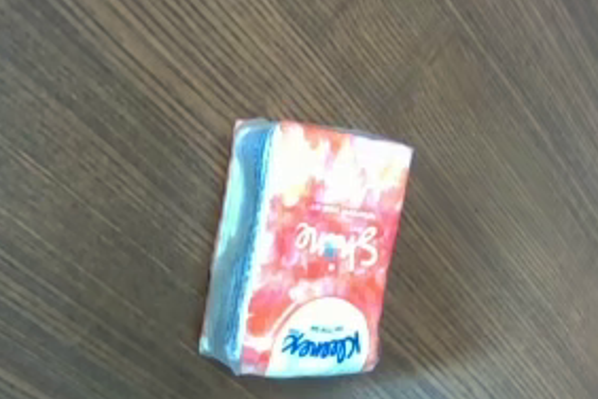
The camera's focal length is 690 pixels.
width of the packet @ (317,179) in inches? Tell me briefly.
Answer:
2.1 inches, roughly.
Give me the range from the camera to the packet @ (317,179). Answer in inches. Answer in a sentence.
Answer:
I'd estimate 7.8 inches.
